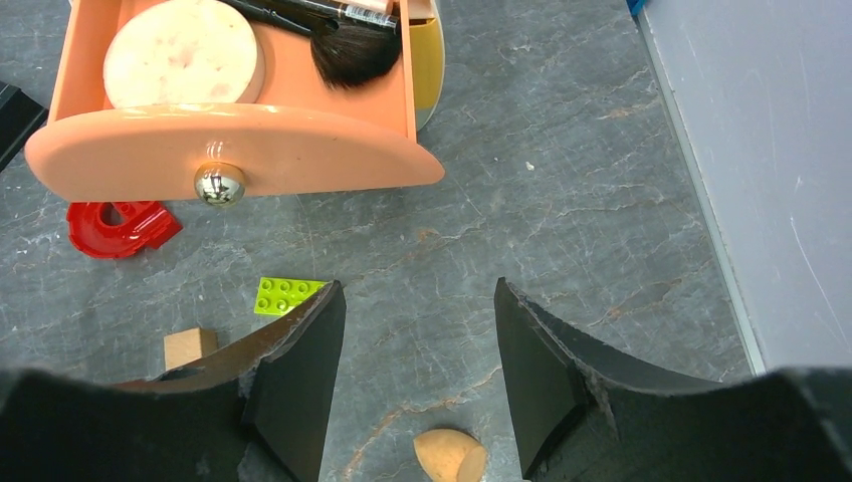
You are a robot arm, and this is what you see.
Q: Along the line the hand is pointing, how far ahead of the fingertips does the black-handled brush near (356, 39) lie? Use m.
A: 0.161 meters.
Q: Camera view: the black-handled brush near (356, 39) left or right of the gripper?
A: Left.
